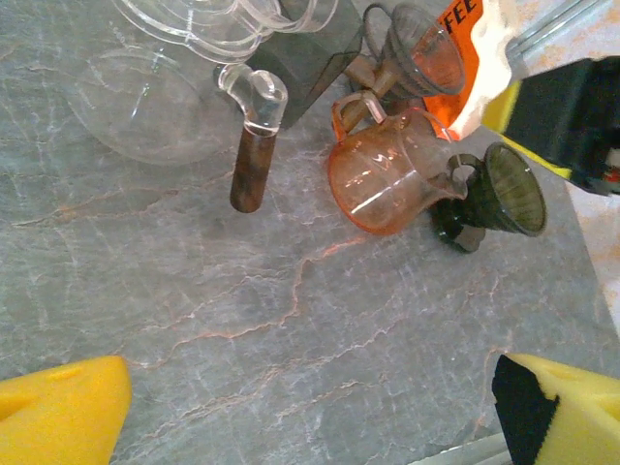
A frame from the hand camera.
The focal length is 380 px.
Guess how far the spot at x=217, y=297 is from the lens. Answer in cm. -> about 26.3 centimeters
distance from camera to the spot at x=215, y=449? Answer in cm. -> about 23.2 centimeters
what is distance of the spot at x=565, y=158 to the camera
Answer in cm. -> about 22.7 centimeters
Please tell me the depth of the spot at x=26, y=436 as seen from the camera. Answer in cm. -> about 6.3 centimeters
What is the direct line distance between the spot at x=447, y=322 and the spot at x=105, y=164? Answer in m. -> about 0.339 meters
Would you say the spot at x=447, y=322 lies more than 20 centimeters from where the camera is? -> yep
